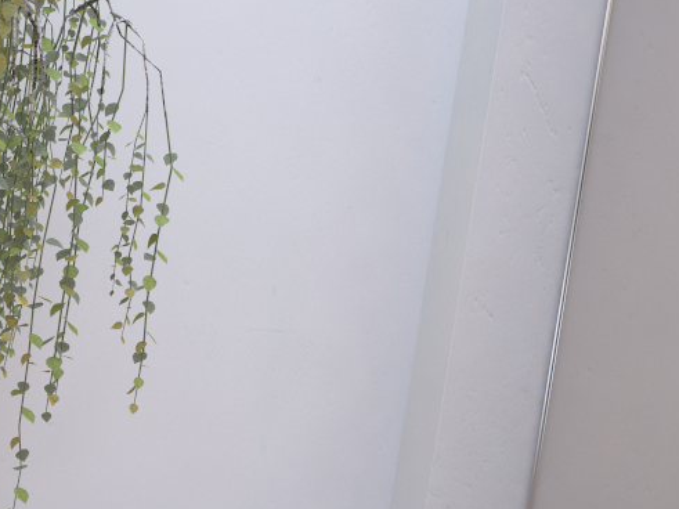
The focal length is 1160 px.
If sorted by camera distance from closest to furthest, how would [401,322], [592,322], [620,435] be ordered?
1. [620,435]
2. [592,322]
3. [401,322]

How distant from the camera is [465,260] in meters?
2.80

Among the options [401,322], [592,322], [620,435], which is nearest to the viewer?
[620,435]

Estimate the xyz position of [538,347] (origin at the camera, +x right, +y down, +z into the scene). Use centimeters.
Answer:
(50, 23, 288)

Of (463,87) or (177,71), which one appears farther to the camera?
(463,87)

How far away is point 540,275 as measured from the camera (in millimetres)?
2881

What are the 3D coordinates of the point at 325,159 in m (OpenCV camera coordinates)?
(-0.04, -0.22, 2.86)

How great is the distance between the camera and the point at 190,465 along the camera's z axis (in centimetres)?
274

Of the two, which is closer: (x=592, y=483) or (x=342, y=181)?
(x=592, y=483)

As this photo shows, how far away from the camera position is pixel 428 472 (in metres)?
2.79

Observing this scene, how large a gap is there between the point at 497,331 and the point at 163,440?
0.82 metres

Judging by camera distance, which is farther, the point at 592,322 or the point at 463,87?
the point at 463,87

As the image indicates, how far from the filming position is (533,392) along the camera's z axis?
9.44 feet

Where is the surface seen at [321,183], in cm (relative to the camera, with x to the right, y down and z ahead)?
(-4, -17, 286)

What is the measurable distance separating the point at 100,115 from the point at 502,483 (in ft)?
4.18

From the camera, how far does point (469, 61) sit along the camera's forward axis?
2.94 meters

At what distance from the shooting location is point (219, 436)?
277 cm

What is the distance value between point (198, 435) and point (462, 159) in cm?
91

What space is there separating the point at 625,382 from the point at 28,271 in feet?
4.24

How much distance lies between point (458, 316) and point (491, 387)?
205 millimetres

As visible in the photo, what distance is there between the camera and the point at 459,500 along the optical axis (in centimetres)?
280

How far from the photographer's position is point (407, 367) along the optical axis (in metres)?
2.95

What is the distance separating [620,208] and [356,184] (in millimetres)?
644
